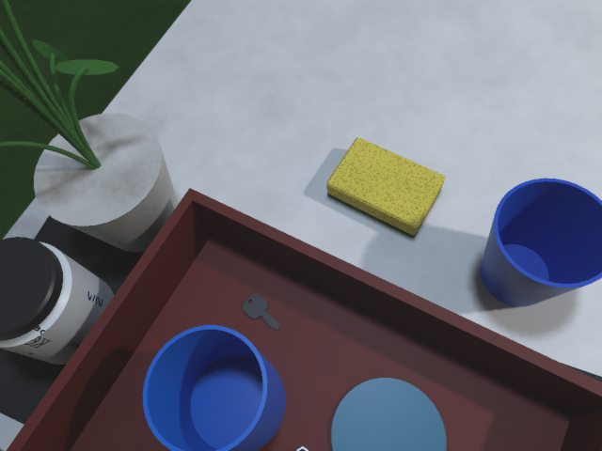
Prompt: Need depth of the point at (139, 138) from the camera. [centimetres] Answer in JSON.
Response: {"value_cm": 44.0}

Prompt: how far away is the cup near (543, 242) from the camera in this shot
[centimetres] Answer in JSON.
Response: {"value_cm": 45.2}

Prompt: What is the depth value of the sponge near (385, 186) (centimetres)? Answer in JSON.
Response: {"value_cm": 48.4}

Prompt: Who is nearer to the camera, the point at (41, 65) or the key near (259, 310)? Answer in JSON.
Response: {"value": "key near (259, 310)"}

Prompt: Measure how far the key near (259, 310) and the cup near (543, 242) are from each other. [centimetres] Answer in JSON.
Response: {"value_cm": 26.9}

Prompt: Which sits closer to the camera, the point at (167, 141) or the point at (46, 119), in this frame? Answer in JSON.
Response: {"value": "point at (46, 119)"}

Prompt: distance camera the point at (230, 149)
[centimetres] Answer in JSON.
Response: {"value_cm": 55.2}

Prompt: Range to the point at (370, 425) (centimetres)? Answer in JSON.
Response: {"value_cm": 41.5}

